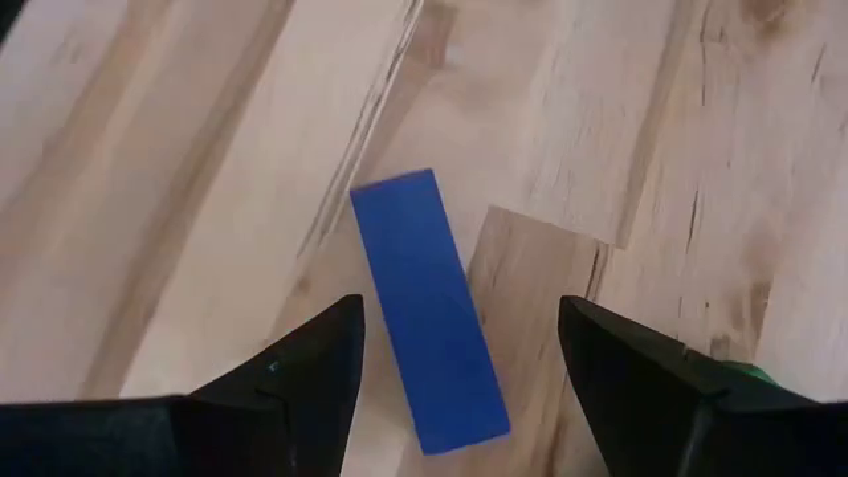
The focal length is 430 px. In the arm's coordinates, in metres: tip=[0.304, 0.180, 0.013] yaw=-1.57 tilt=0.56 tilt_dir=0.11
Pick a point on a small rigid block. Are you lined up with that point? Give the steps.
Small rigid block: pixel (429, 309)
Spot straight below the gripper: (472, 313)
Error right in the image ≈ -0.012 m
Error up in the image ≈ 0.001 m
Image right, in the arm's axes = (cos(yaw), sin(yaw)) = (cos(-1.57), sin(-1.57)) = (0.001, -1.000)
Image up, in the arm's axes = (-sin(yaw), cos(yaw)) = (1.000, 0.001)
Move = error right × image right + error up × image up = -0.012 × (0.001, -1.000) + 0.001 × (1.000, 0.001) = (0.001, 0.012) m
Target = tip + move = (0.304, 0.180) + (0.001, 0.012) = (0.305, 0.192) m
Length of the move = √(0.001² + 0.012²) = 0.012 m
Lined up (within 0.02 m)? 0.012 < 0.02, so yes
